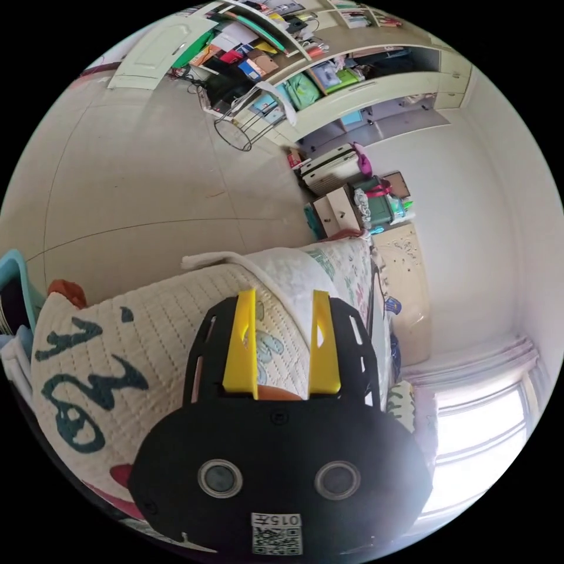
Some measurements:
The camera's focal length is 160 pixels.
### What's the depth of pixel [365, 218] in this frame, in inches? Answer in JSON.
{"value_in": 67.3}

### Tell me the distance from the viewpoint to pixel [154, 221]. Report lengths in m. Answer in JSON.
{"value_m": 0.624}

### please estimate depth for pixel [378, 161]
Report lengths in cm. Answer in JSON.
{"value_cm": 176.6}

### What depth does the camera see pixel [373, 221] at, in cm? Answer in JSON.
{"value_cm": 177.4}

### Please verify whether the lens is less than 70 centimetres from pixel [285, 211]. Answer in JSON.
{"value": false}

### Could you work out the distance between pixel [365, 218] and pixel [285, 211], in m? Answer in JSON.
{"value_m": 0.956}

